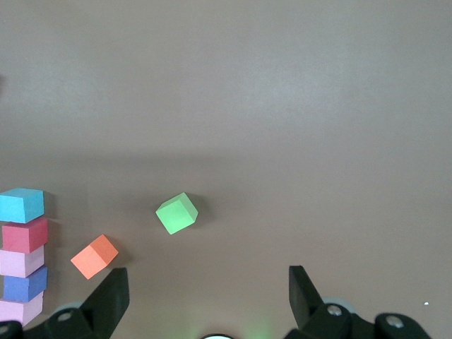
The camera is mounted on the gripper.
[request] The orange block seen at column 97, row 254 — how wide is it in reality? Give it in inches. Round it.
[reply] 2
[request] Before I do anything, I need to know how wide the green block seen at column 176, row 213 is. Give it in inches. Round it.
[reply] 3
